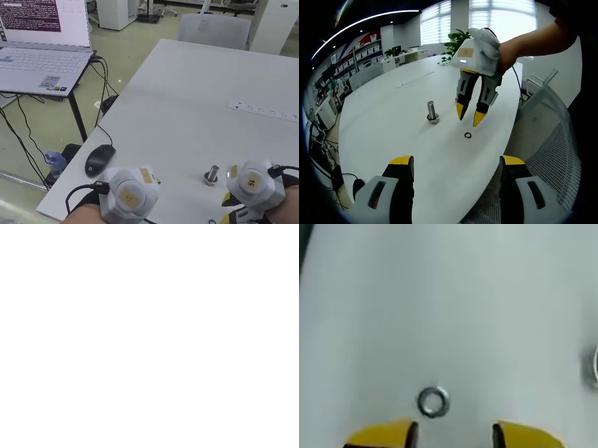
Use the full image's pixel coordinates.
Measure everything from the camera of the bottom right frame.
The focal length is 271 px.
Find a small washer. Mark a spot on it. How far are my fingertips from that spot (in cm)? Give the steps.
Where the fingertips would meet: pixel (450, 431), depth ≈ 12.5 cm
Small washer: pixel (434, 402), depth ≈ 15.3 cm
Ahead = object depth - fingertip depth = 15.3 - 12.5 = 2.8 cm
Right of the fingertips ≈ -0.9 cm
Down from the fingertips ≈ -0.6 cm
Distance = sqrt(ahead^2 + right^2 + down^2) = sqrt(2.8^2 + (-0.9)^2 + (-0.6)^2) = 3.0 cm
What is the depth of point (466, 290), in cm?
17.7
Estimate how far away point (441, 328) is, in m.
0.169
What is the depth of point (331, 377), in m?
0.162
